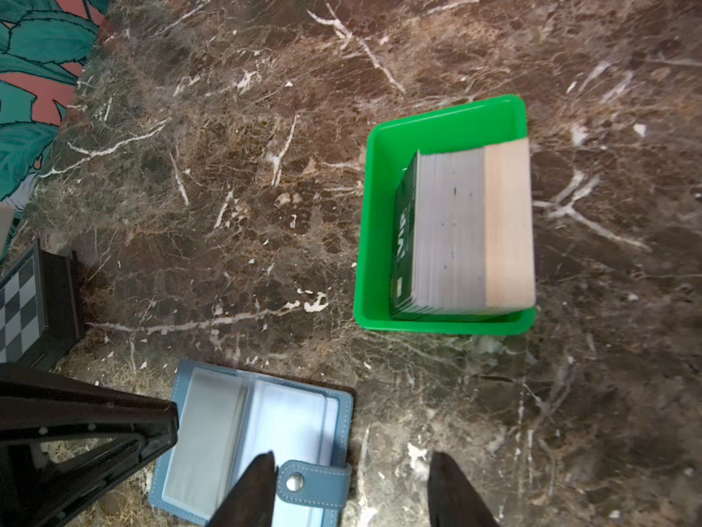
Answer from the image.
Query: Compare the surface at (269, 505) with the surface at (661, 412): which one is closer to the camera? Reply in plain English.
Result: Of the surface at (269, 505) and the surface at (661, 412), the one in front from the camera's view is the surface at (269, 505).
Query: Which is further into the scene, the surface at (315, 229) or the surface at (497, 434)? Reply in plain English.
Result: Seen from the camera, of the surface at (315, 229) and the surface at (497, 434) the further one is the surface at (315, 229).
Query: How far from the camera would you say the surface at (663, 238) is? Reply in plain English.
Result: The depth of the surface at (663, 238) is 18.0cm.
Query: Find the depth of the surface at (459, 161). Reply in plain English.
Result: The distance from the camera to the surface at (459, 161) comes out to 18.9cm.
Query: At what distance from the camera does the surface at (403, 438) appear? Reply in plain English.
Result: The depth of the surface at (403, 438) is 20.1cm.
Query: Estimate the real-world distance between the surface at (315, 229) and the surface at (459, 161). Reply in plain English.
Result: The vector from the surface at (315, 229) to the surface at (459, 161) has a length of 12.9cm.
Query: The surface at (661, 412) and the surface at (403, 438): distance? Reply in plain English.
Result: The straight-line distance between the surface at (661, 412) and the surface at (403, 438) is 13.2cm.
